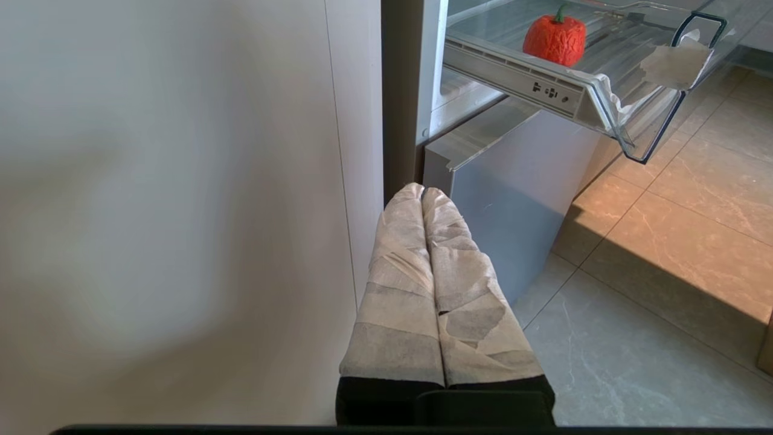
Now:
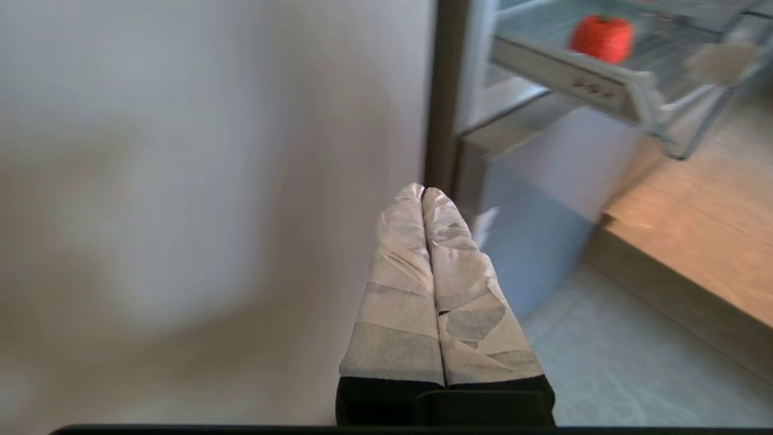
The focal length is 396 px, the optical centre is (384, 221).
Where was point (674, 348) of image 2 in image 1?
[646, 334]
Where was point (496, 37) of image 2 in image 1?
[451, 42]
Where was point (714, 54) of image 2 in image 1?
[668, 56]
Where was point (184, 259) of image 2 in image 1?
[126, 300]
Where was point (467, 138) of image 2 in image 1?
[430, 146]
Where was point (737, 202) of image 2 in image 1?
[696, 186]
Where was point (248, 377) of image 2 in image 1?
[215, 411]
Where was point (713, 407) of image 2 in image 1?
[685, 389]
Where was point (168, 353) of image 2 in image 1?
[119, 400]
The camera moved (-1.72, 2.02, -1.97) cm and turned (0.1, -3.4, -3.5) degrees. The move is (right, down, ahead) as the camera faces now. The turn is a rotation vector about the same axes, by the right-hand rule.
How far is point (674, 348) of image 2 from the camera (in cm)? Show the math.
Match in image 1: (646, 334)
Lens distortion: small
Without the rotation = (646, 334) rotated by (-0.1, 3.4, 3.5) degrees = (673, 357)
Disparity in y = 357 − 348 = 9 px, too small to triangulate
Estimated depth ≈ 114.4 cm
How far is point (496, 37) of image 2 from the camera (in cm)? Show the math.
Match in image 1: (451, 42)
Lens distortion: small
Without the rotation = (451, 42) rotated by (-0.1, 3.4, 3.5) degrees = (486, 46)
Disparity in x = 486 − 496 = -10 px
Pixels from centre = 486 − 384 = 102 px
Depth = (focal length × move right − pixels from centre × move ahead) ÷ disparity = (396 × (-1.72) − 102 × (-1.97)) ÷ (-10) = (-681.12 − (-200.94)) ÷ (-10) = -480.18 ÷ (-10) = 48.0 cm
